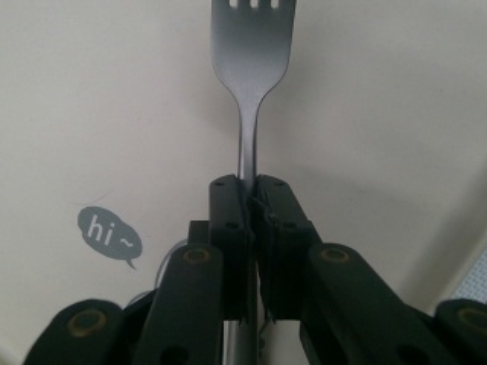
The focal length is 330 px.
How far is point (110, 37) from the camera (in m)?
0.14
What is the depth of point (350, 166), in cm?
12.0
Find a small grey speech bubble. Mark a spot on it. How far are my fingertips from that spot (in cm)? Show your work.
Where the fingertips would meet: at (244, 201), depth ≈ 11.2 cm
Small grey speech bubble: at (110, 236), depth ≈ 14.2 cm
Forward = object depth − fingertip depth = 14.2 − 11.2 = 3.0 cm
Right of the fingertips ≈ -5.5 cm
Down from the fingertips ≈ 1.7 cm
Straight-line distance = √(forward² + right² + down²) = √(3.0² + (-5.5)² + 1.7²) = 6.5 cm
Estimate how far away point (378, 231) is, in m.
0.12
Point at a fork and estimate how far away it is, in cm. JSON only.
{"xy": [251, 29], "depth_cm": 8.8}
